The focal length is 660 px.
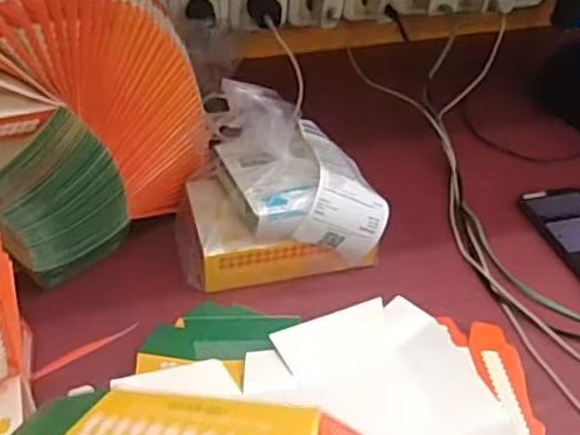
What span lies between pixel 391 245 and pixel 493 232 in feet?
0.39

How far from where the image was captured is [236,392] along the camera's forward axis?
54.5cm

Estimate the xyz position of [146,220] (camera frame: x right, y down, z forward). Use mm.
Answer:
(-151, 3, 681)

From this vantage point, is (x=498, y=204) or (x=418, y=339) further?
(x=498, y=204)

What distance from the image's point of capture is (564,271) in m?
0.70

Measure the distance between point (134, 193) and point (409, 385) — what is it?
316mm

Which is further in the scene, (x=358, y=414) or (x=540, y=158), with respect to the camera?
(x=540, y=158)

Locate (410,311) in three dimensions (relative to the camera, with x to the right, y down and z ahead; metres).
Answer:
(0.104, 0.083, 0.594)

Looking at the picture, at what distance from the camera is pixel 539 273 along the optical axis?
69.8cm

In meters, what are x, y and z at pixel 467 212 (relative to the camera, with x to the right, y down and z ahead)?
(0.197, -0.006, 0.756)

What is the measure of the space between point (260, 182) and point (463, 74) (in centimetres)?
42.4

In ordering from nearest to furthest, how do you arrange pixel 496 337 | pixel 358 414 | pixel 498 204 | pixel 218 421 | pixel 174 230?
pixel 218 421 < pixel 358 414 < pixel 496 337 < pixel 174 230 < pixel 498 204

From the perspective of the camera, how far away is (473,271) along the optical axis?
27.49 inches

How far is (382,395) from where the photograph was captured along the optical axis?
546mm

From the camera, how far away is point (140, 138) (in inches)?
23.96

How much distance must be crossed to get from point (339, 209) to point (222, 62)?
0.700 feet

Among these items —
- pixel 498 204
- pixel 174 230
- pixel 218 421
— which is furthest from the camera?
pixel 498 204

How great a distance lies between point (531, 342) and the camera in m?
0.63

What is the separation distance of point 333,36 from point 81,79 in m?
0.53

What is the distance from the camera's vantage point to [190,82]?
0.62 metres

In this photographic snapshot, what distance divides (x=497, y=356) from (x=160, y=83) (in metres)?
0.39

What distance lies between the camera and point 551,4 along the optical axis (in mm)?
1058

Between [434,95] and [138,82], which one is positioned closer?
[138,82]
